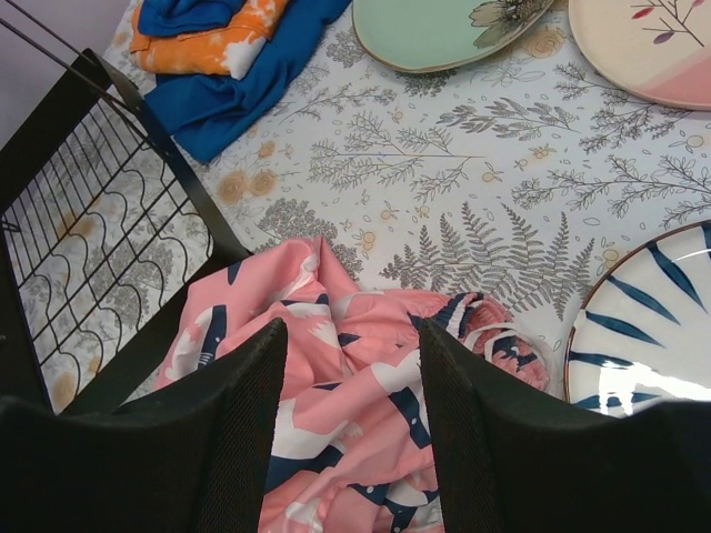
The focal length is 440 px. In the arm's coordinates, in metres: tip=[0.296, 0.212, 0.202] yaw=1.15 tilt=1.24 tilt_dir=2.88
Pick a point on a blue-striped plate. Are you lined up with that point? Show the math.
Blue-striped plate: pixel (640, 338)
Where the gripper would land if lowered vertically: (468, 376)
Error right in the picture ≈ 0.108 m
Error up in the picture ≈ 0.016 m
Picture right, in the arm's axes = (cos(yaw), sin(yaw)) = (cos(1.15), sin(1.15)) = (0.408, 0.913)
Picture up, in the arm's axes = (-sin(yaw), cos(yaw)) = (-0.913, 0.408)
Move = error right * picture right + error up * picture up = 0.108 * (0.408, 0.913) + 0.016 * (-0.913, 0.408) = (0.029, 0.105) m
Goal = tip + move = (0.296, 0.212) + (0.029, 0.105) = (0.325, 0.317) m
Length of the move = sqrt(0.029^2 + 0.105^2) = 0.109 m
Lined up (within 0.02 m)? 0.109 >= 0.02, so no
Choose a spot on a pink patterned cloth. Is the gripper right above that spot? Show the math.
Pink patterned cloth: pixel (351, 466)
Where the gripper would land if lowered vertically: (468, 376)
Error right in the picture ≈ -0.055 m
Error up in the picture ≈ -0.055 m
Picture right, in the arm's axes = (cos(yaw), sin(yaw)) = (cos(1.15), sin(1.15)) = (0.408, 0.913)
Picture up, in the arm's axes = (-sin(yaw), cos(yaw)) = (-0.913, 0.408)
Move = error right * picture right + error up * picture up = -0.055 * (0.408, 0.913) + (-0.055) * (-0.913, 0.408) = (0.028, -0.073) m
Goal = tip + move = (0.296, 0.212) + (0.028, -0.073) = (0.324, 0.139) m
Length of the move = sqrt(0.028^2 + (-0.073)^2) = 0.078 m
Lined up (within 0.02 m)? 0.078 >= 0.02, so no
